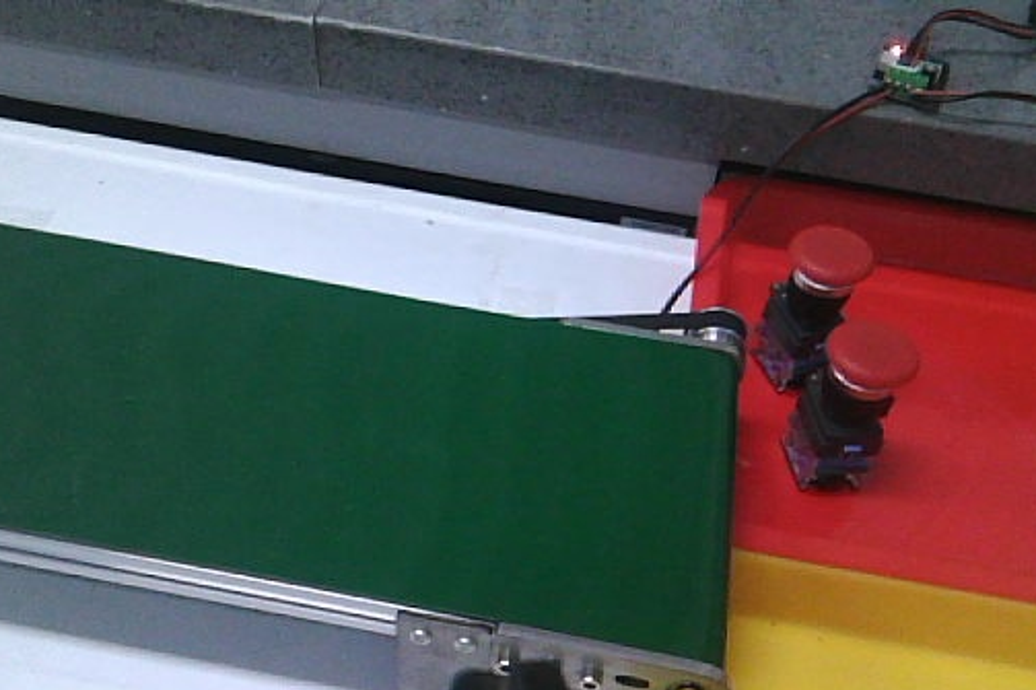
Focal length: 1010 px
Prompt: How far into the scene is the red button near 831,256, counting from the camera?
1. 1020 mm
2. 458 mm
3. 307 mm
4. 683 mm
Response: 2

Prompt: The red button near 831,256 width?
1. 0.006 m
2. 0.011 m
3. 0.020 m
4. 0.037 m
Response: 4

